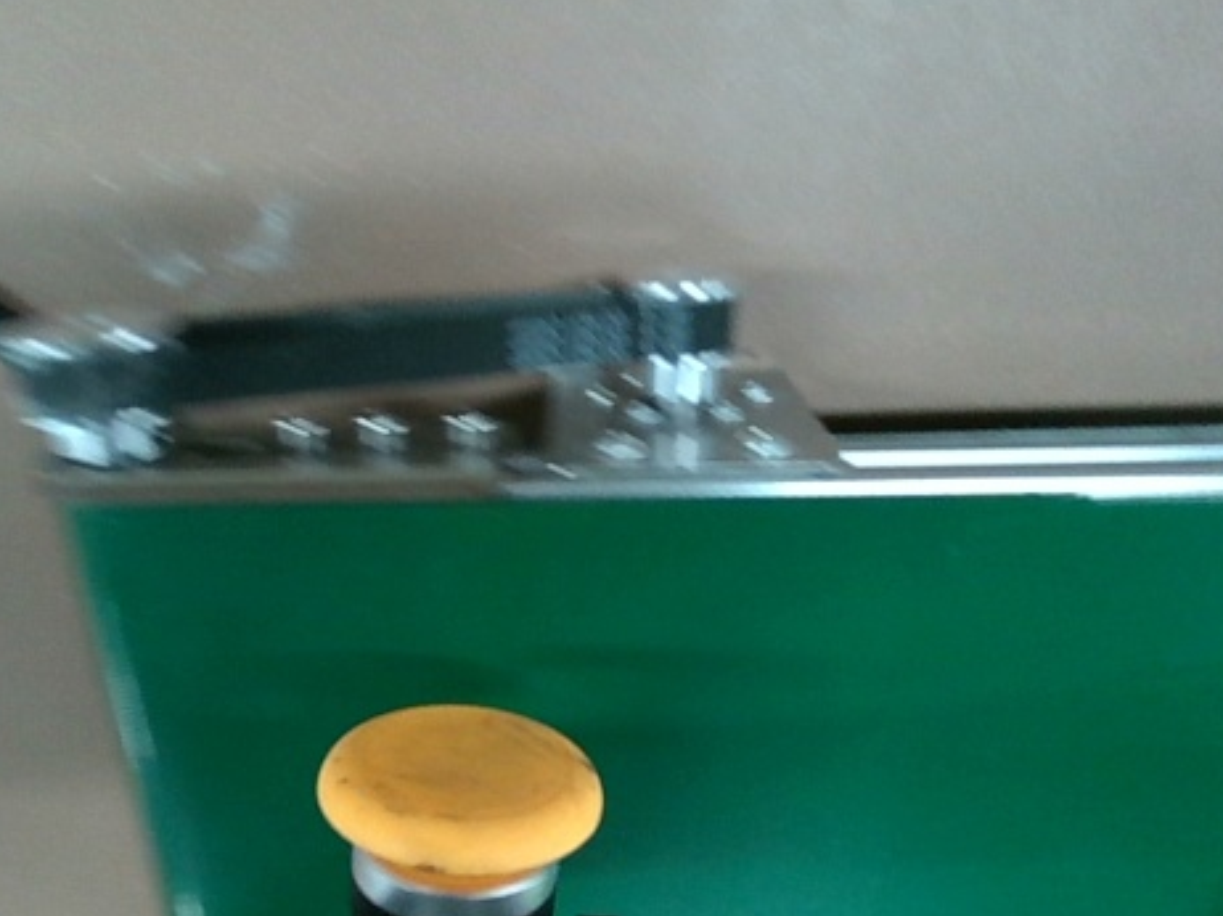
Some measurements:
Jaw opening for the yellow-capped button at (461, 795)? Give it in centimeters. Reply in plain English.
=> The real width of the yellow-capped button at (461, 795) is roughly 4.1 centimeters.
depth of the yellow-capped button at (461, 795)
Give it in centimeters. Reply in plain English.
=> In this image, the depth of the yellow-capped button at (461, 795) is roughly 14.6 centimeters.
